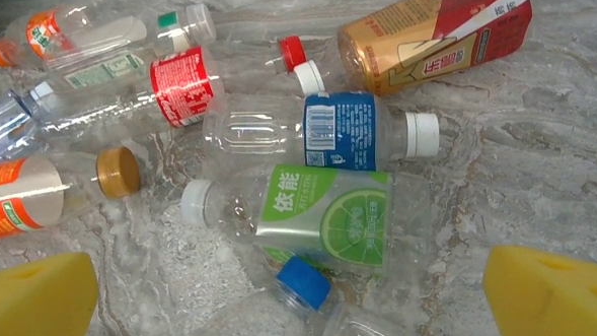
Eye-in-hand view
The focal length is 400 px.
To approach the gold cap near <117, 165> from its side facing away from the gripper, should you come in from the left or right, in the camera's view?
left
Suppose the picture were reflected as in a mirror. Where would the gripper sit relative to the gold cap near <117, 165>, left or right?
left
